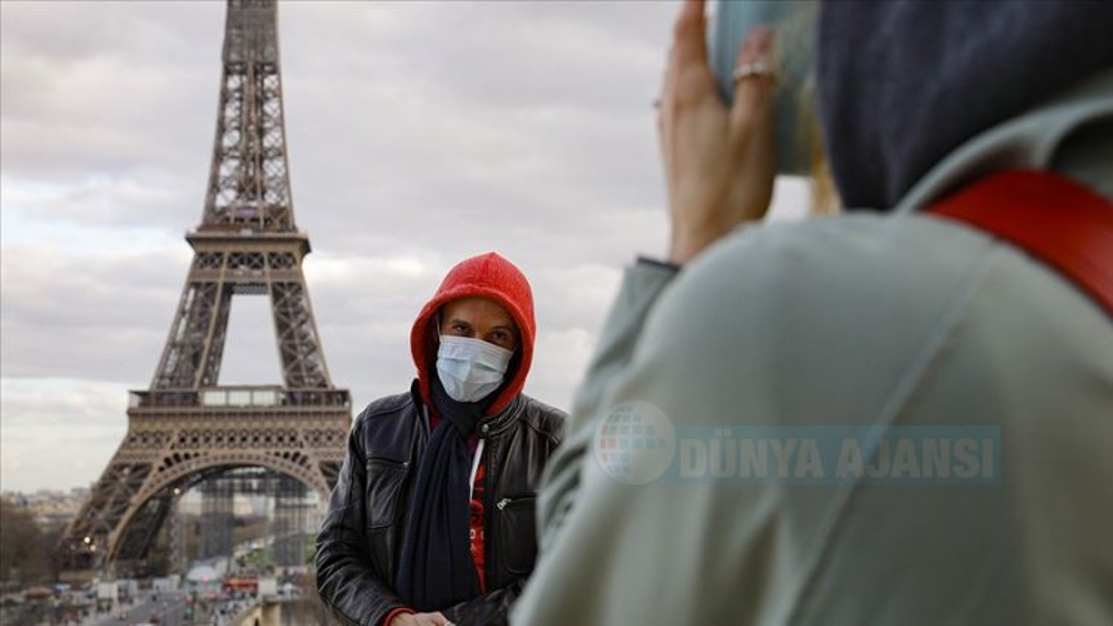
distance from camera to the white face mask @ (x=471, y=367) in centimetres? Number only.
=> 396
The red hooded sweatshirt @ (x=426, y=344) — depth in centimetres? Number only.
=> 404
